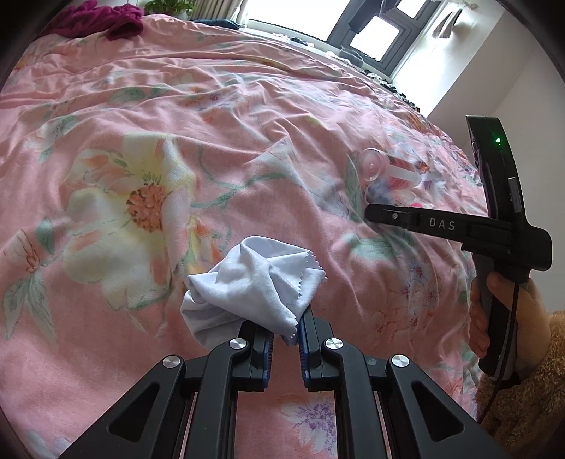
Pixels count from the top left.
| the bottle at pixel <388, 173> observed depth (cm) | 22 |
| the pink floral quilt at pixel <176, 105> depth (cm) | 19 |
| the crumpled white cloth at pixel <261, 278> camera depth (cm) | 9 |
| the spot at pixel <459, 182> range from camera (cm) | 39 |
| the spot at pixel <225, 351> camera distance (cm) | 7 |
